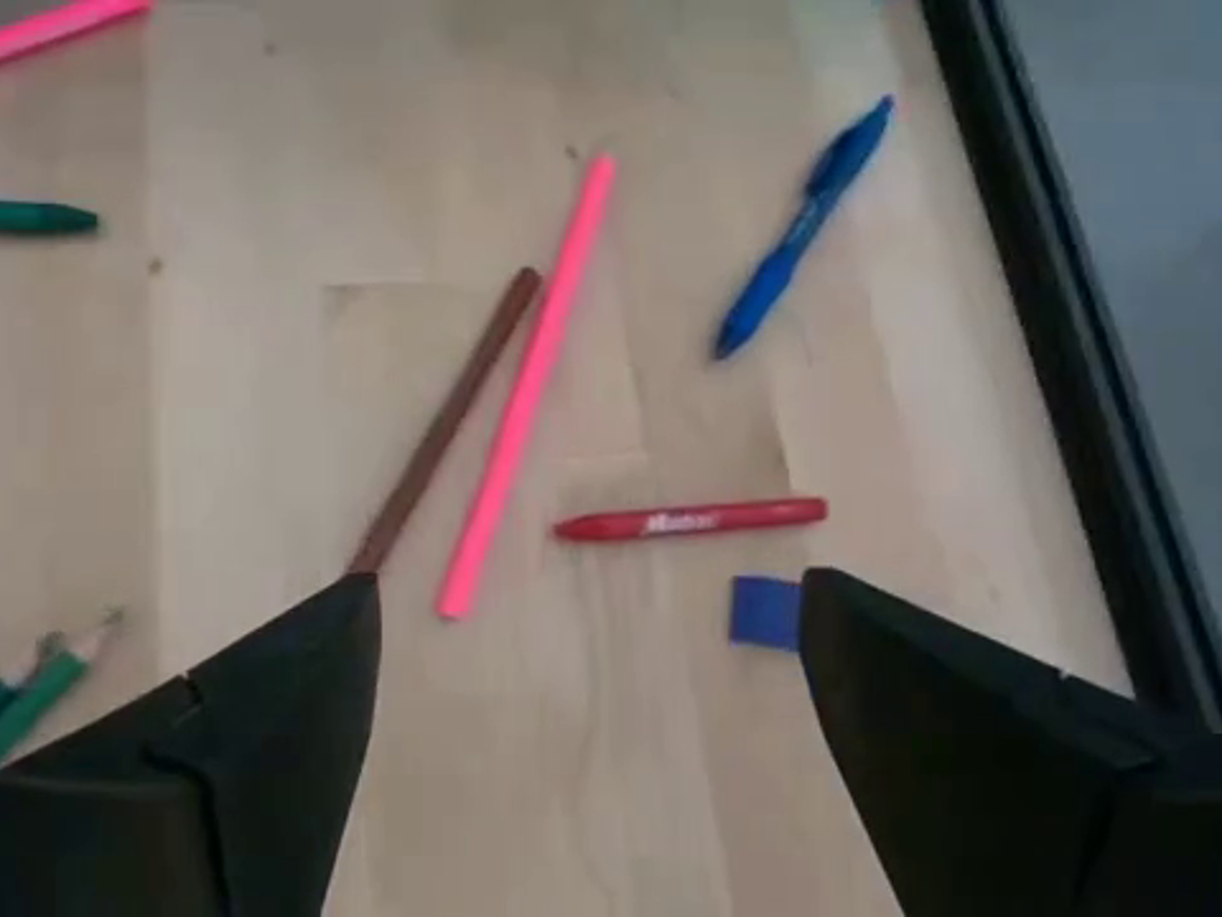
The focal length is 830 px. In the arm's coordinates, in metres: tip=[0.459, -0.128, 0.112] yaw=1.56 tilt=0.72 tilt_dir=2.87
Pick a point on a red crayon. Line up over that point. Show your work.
Red crayon: at (691, 520)
Going straight down, the gripper lands at: (448, 675)
Error right in the picture: about 0.069 m
Error up in the picture: about 0.047 m
Picture right, in the arm's axes = (cos(yaw), sin(yaw)) = (cos(1.56), sin(1.56)) = (0.011, 1.000)
Picture up, in the arm's axes = (-sin(yaw), cos(yaw)) = (-1.000, 0.011)
Move = error right * picture right + error up * picture up = 0.069 * (0.011, 1.000) + 0.047 * (-1.000, 0.011) = (-0.046, 0.070) m
Goal = tip + move = (0.459, -0.128) + (-0.046, 0.070) = (0.413, -0.058) m
Distance to move = sqrt((-0.046)^2 + 0.070^2) = 0.084 m
Lined up before moving (within 0.02 m)? 0.084 >= 0.02, so no
